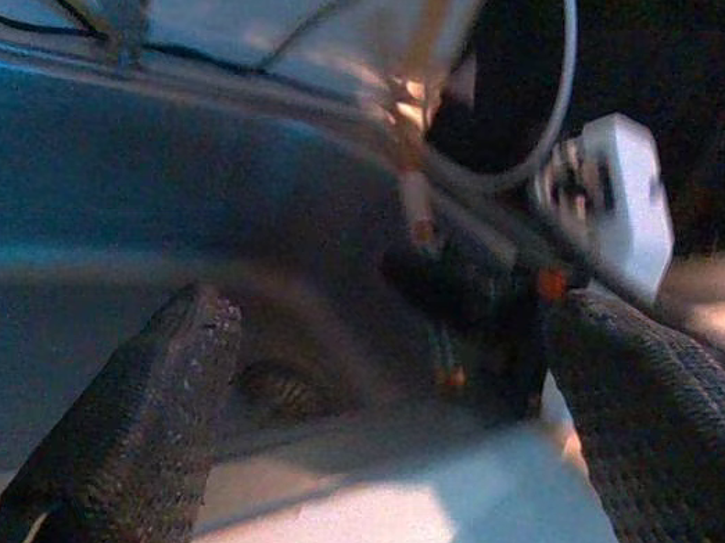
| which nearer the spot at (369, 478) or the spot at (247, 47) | spot at (369, 478) |
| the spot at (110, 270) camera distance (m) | 0.478 |
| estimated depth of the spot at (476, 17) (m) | 0.543 |
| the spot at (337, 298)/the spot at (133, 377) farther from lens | spot at (337, 298) |
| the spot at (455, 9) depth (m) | 0.595 |
